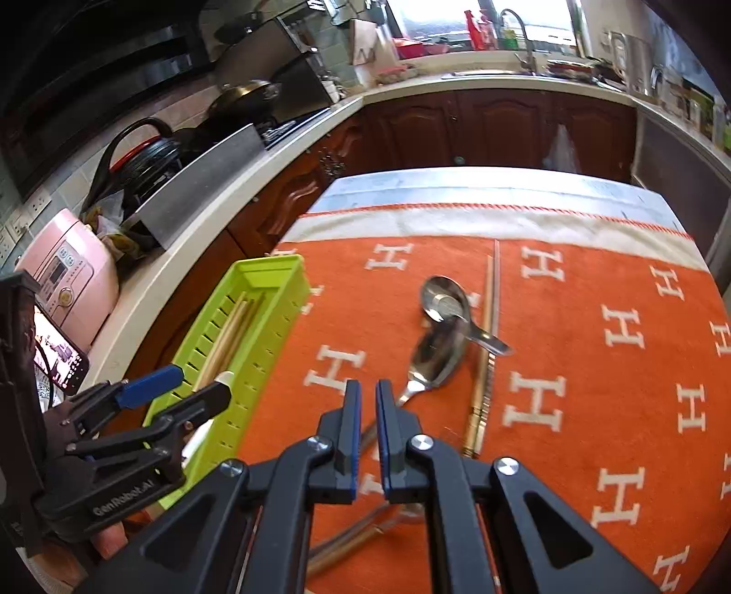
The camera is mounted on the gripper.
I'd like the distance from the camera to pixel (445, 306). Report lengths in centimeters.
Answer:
That's 24.6 centimeters.
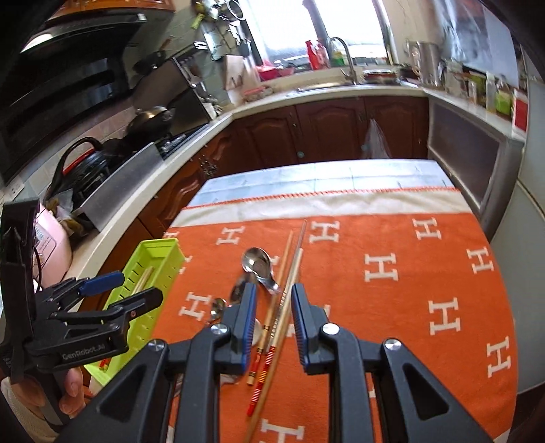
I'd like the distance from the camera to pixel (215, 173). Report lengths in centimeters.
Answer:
That's 87.1 centimeters.
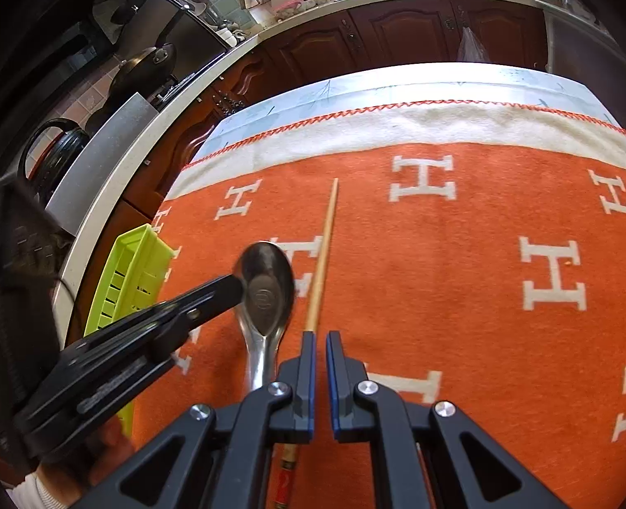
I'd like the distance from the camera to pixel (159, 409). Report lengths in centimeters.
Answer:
That's 16.4 centimeters.
